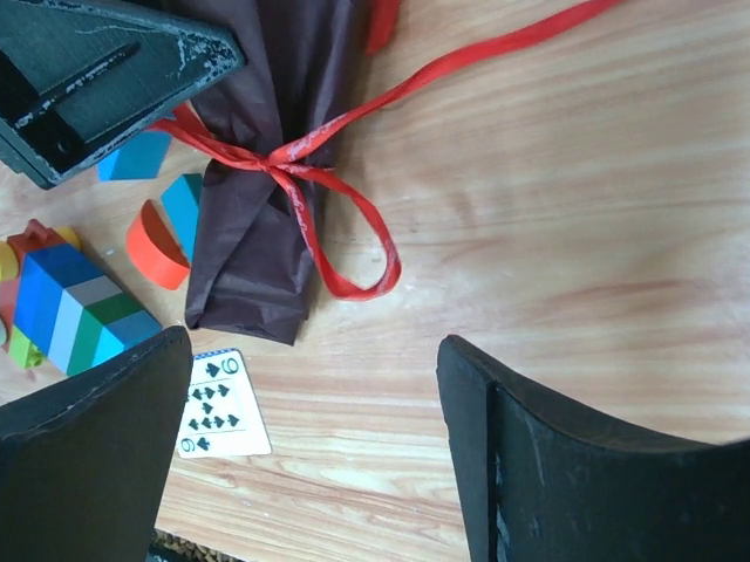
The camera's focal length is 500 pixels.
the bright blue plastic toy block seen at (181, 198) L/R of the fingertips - left
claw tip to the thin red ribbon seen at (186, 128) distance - 12.2 centimetres
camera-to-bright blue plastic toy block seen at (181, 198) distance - 27.4 centimetres
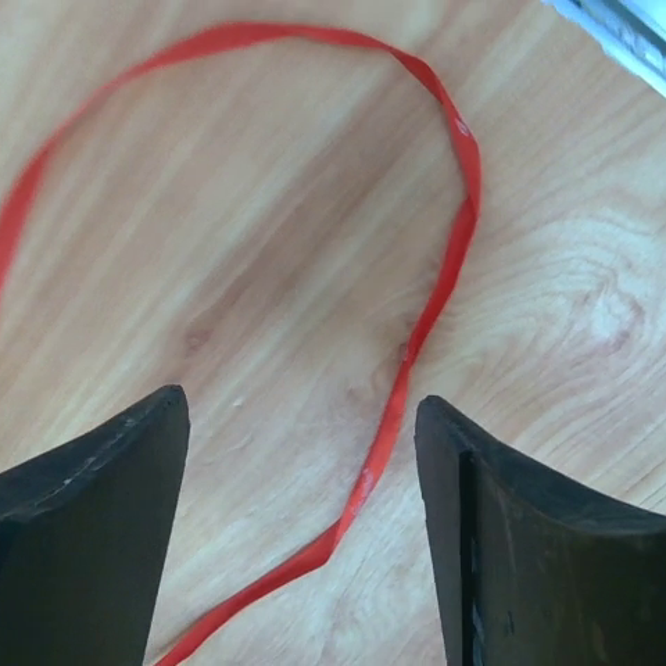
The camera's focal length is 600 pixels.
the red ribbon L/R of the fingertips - left
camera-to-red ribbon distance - 18.4 centimetres
